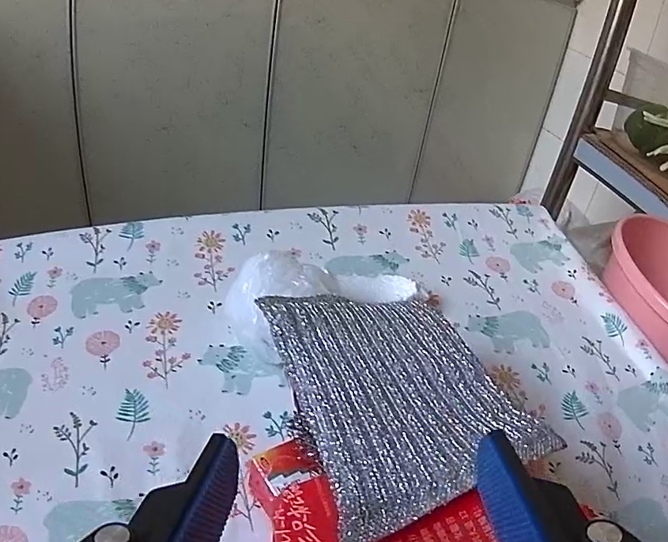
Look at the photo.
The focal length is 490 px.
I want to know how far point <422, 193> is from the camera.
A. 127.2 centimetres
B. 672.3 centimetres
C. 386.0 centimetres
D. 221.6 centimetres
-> A. 127.2 centimetres
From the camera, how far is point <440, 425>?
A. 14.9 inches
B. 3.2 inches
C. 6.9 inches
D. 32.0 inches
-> C. 6.9 inches
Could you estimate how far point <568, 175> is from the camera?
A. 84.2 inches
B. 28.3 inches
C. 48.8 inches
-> B. 28.3 inches
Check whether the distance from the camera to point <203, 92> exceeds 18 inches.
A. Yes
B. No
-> A. Yes
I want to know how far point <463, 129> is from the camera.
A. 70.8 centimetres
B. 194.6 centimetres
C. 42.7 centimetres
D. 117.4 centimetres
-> D. 117.4 centimetres
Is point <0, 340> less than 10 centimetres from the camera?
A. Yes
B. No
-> B. No
